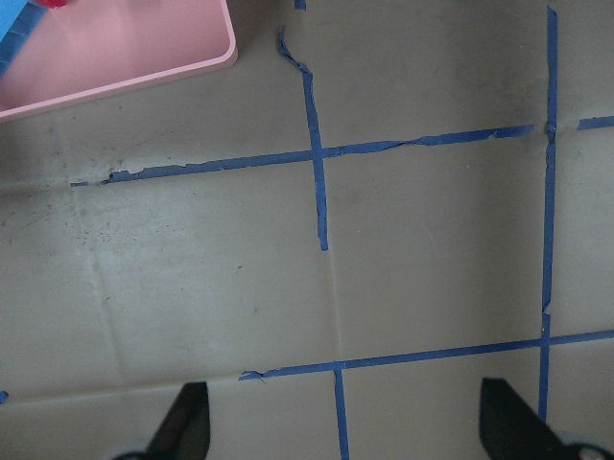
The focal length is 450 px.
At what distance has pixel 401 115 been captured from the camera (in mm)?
443

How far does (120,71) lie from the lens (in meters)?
0.423

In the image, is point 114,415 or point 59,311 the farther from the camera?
point 114,415

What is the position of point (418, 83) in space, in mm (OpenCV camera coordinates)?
(107, -143, 435)

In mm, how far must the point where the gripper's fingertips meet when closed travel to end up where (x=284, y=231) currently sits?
316

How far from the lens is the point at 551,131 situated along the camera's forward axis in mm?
450

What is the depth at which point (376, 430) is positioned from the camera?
0.533 meters

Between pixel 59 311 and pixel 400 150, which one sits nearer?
pixel 400 150

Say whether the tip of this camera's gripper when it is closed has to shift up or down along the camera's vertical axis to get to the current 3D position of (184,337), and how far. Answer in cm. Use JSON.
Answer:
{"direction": "down", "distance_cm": 6.2}

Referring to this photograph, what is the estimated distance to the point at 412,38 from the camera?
0.425 meters

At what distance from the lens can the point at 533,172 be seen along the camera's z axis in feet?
1.511

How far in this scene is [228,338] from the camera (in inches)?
19.61

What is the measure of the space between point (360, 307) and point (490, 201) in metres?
0.178

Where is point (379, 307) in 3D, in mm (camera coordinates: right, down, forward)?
(78, 85, 493)

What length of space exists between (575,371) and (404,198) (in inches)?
11.68

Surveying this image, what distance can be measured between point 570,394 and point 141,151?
0.557m

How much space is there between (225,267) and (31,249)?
204 millimetres

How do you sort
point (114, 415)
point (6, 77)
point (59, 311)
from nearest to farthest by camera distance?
point (6, 77) → point (59, 311) → point (114, 415)

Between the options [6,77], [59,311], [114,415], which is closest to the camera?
[6,77]

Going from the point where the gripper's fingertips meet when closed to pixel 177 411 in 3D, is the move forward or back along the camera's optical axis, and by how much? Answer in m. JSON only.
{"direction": "back", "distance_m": 0.036}

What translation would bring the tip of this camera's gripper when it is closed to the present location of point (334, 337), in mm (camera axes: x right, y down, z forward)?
(17, 64, 341)

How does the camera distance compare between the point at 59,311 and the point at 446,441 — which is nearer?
the point at 59,311

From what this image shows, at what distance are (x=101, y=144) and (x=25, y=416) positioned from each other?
13.22 inches

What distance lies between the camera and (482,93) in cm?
43.9

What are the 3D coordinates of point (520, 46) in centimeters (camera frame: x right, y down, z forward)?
(20.4, -17.7, 42.9)

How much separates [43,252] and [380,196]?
1.173ft

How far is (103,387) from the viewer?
1.671 ft
